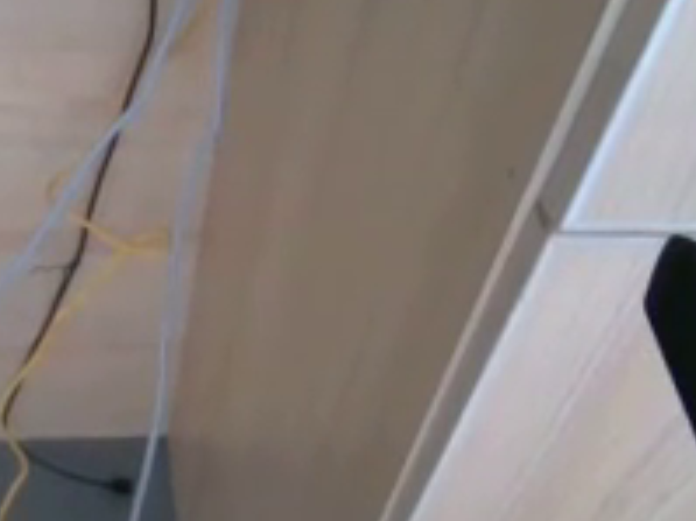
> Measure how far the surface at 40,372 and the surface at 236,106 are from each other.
0.423 metres
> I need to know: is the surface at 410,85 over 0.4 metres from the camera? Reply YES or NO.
YES
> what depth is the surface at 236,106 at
0.877 metres
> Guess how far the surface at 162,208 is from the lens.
1.024 metres
